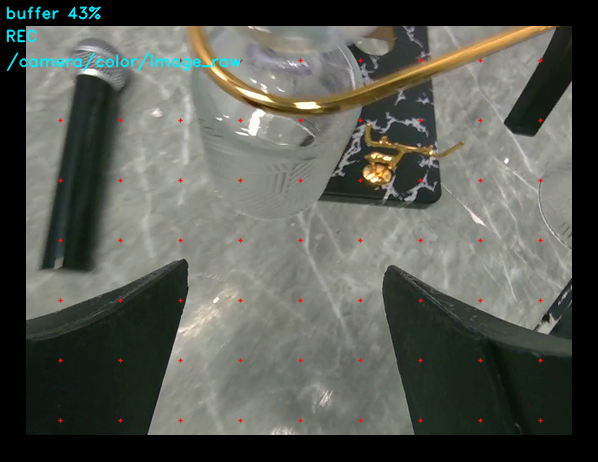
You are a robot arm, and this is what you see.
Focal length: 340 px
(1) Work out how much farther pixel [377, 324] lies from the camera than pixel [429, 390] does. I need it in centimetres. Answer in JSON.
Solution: {"result_cm": 22.3}
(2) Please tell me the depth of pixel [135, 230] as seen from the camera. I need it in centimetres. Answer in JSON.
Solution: {"result_cm": 31.9}
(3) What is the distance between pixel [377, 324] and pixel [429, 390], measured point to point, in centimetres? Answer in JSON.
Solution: {"result_cm": 23.0}
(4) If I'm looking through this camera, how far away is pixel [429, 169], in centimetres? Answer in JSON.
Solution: {"result_cm": 35.2}
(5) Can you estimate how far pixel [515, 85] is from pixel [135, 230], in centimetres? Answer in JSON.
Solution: {"result_cm": 48.0}
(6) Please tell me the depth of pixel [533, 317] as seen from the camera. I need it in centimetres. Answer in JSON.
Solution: {"result_cm": 33.8}
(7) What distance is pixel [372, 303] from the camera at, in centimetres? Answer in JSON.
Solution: {"result_cm": 32.4}
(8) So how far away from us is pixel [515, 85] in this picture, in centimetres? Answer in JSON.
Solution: {"result_cm": 42.2}
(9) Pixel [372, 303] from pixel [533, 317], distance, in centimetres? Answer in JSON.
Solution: {"result_cm": 17.0}
